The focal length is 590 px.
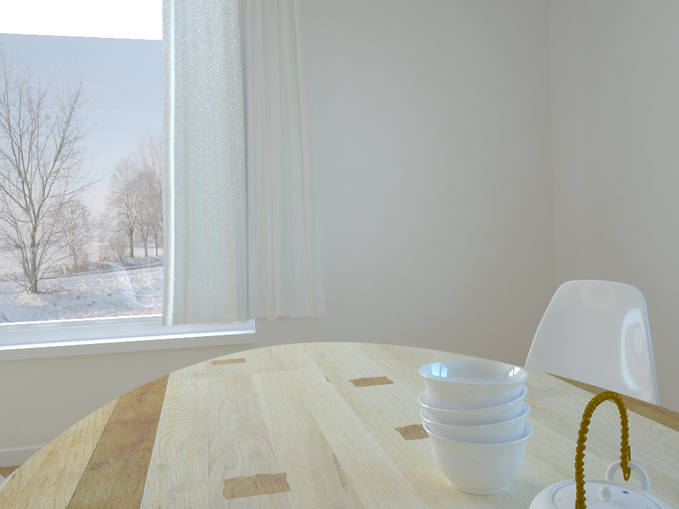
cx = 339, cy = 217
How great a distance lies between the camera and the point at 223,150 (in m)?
2.83

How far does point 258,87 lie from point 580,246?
187 centimetres

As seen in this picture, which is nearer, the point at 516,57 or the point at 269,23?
the point at 269,23

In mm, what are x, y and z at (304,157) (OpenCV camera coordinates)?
(-178, -301, 2938)

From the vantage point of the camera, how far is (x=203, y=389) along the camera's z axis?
1.32 meters

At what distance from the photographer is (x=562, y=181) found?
3249 millimetres

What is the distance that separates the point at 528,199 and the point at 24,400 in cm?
276

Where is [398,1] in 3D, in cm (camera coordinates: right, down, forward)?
(31, -115, 314)

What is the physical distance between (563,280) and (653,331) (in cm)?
68

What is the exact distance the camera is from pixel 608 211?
289 centimetres

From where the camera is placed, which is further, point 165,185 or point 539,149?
point 539,149

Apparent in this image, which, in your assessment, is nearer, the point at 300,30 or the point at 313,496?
the point at 313,496

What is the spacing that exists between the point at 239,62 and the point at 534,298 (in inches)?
80.5

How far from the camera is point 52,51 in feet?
9.31

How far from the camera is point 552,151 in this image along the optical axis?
3.33 meters

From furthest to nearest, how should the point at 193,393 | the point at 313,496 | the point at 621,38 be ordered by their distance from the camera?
the point at 621,38 > the point at 193,393 > the point at 313,496

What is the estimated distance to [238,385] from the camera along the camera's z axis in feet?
4.40

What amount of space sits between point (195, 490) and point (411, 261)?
2401mm

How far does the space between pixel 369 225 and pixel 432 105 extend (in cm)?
74

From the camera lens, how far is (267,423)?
3.56ft

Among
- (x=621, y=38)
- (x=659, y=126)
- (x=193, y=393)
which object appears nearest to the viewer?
(x=193, y=393)

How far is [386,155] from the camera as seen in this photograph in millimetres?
3118

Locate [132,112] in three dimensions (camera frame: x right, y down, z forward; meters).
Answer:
(-1.03, -0.52, 2.92)
